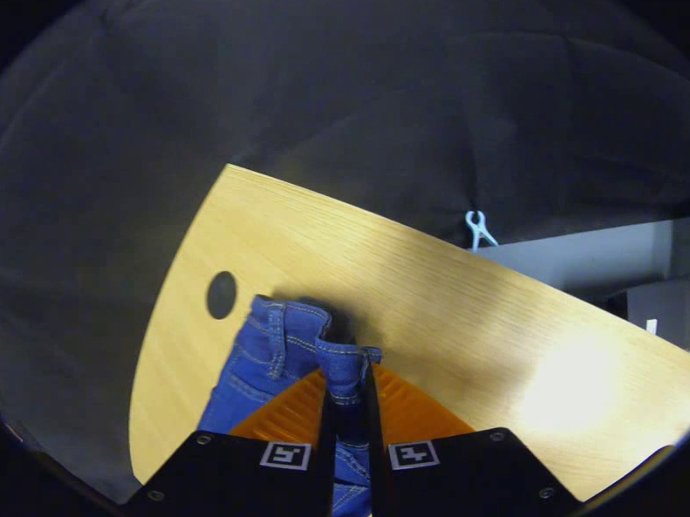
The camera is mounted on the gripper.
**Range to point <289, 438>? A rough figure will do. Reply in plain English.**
The estimated depth of point <289, 438> from the camera is 8 centimeters.

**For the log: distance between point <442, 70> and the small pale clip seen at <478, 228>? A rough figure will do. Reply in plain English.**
Going straight from point <442, 70> to the small pale clip seen at <478, 228> covers 51 centimeters.

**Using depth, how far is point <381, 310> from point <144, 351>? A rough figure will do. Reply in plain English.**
Taking depth into account, point <381, 310> and point <144, 351> are 38 centimeters apart.

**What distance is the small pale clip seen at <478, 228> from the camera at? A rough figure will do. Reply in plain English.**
The small pale clip seen at <478, 228> appears at a camera distance of 69 centimeters.

